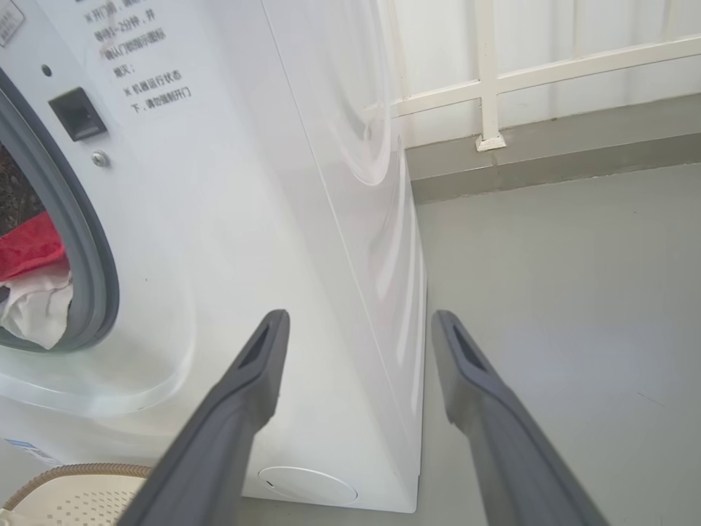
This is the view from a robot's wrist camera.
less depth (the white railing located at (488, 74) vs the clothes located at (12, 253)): the clothes
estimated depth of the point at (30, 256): 0.27 m
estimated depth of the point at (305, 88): 0.18 m
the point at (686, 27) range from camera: 0.69 m
